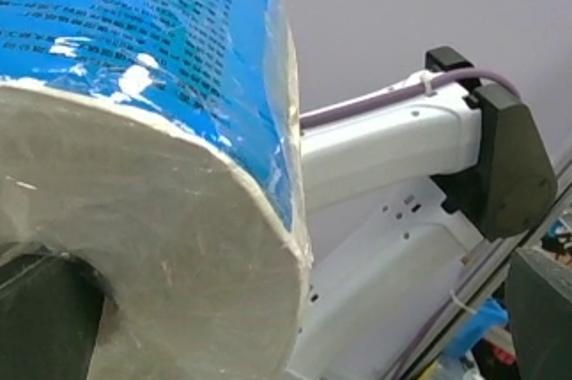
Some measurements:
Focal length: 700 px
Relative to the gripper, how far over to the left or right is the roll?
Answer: Left by 0.03m
